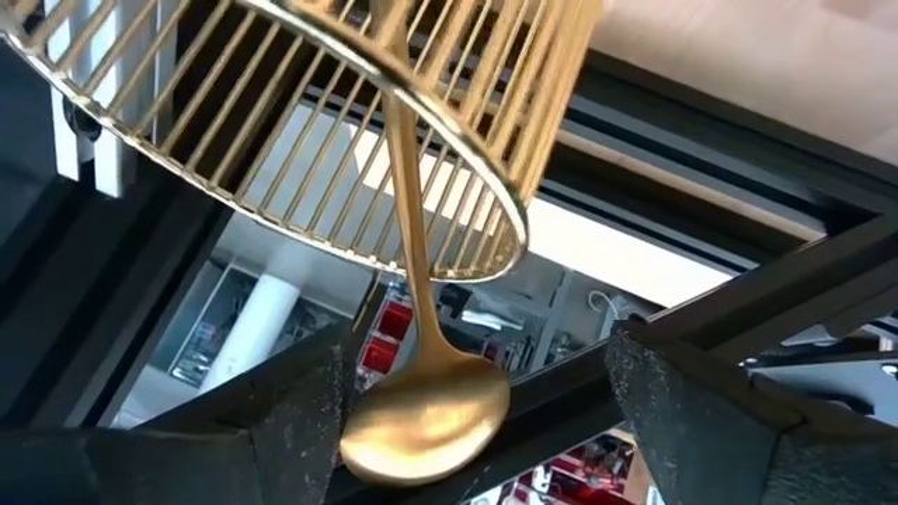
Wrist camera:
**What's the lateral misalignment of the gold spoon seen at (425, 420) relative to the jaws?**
left: 1.5 cm

